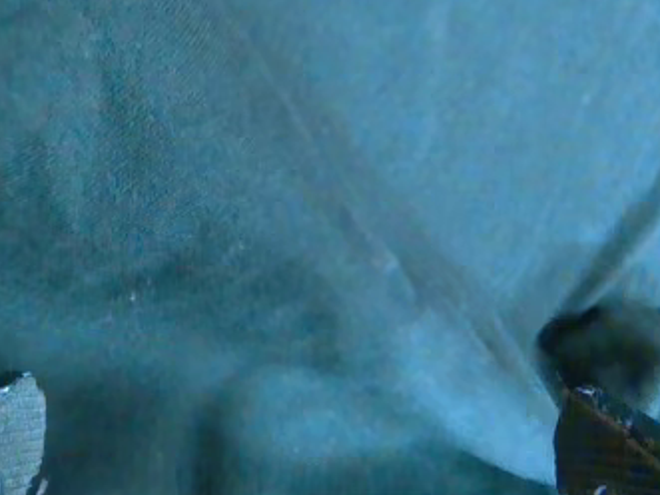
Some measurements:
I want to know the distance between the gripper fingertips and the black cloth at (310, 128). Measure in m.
Something like 0.075 metres.
